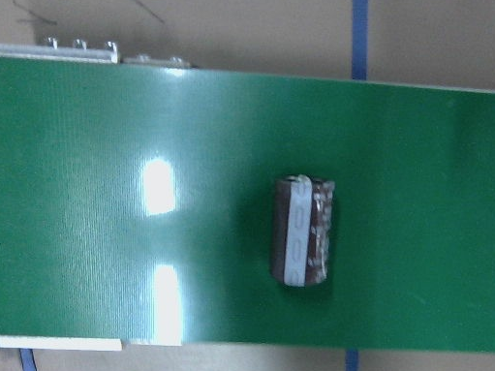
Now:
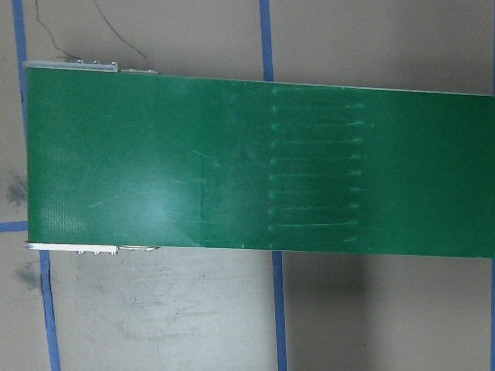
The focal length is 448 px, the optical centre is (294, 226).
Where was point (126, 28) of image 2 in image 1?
out of view
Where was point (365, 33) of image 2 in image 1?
out of view
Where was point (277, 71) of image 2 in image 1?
[371, 49]
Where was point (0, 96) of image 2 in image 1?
out of view
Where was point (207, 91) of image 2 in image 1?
[273, 99]
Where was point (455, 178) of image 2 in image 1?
out of view
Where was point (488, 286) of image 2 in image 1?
out of view
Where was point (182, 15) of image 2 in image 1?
out of view
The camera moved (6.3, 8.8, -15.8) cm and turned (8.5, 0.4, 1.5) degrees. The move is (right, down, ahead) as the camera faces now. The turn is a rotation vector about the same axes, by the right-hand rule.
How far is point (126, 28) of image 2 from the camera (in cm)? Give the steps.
Match in image 1: out of view, so can't triangulate
Estimated depth ≈ 44.7 cm
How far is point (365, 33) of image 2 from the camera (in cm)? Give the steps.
Match in image 1: out of view, so can't triangulate
Estimated depth ≈ 46.3 cm
